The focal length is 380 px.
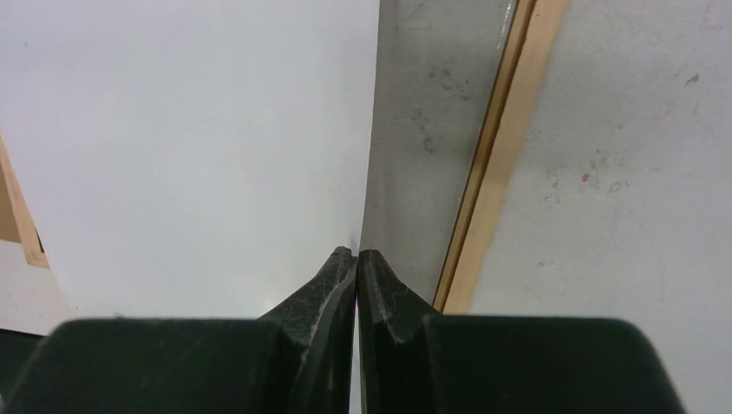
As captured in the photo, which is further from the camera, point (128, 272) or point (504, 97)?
point (128, 272)

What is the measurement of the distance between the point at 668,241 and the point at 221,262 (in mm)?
312

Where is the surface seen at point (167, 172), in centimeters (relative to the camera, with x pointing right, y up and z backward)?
(-13.3, 2.3, -25.4)

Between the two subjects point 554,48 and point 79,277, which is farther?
point 79,277

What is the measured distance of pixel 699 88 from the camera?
21.0cm

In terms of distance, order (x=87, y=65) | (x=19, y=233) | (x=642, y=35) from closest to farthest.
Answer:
(x=642, y=35) < (x=87, y=65) < (x=19, y=233)

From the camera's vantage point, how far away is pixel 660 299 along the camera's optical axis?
0.26 metres

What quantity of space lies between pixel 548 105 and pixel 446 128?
0.06m

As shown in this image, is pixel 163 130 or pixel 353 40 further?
pixel 163 130

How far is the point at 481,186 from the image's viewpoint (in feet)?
0.74

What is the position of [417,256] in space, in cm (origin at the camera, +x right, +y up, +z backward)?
(3.9, -3.6, -27.1)

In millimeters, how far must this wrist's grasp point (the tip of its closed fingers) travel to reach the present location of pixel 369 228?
117

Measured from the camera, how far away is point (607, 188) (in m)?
0.24

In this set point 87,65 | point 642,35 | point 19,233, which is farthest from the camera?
point 19,233

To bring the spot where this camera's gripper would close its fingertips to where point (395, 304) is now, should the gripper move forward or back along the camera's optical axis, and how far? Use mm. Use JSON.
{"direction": "back", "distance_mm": 64}

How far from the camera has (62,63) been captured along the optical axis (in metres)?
0.23

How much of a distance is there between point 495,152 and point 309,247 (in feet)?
0.46

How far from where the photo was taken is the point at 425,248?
26.8 cm

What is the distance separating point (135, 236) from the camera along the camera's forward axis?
0.915ft

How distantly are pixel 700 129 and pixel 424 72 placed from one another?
0.545 feet

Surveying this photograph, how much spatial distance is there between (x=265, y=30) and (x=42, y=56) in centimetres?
14.5

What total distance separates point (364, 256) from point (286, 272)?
165mm

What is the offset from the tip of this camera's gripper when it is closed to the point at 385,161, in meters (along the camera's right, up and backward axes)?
(0.018, 0.048, -0.096)

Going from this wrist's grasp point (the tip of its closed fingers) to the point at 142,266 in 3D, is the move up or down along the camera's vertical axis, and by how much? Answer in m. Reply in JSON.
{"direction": "down", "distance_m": 0.028}

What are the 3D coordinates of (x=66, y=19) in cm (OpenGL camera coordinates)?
(-17.6, 11.1, -21.9)

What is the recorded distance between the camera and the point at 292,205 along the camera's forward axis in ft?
0.83

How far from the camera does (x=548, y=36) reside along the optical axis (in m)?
0.19
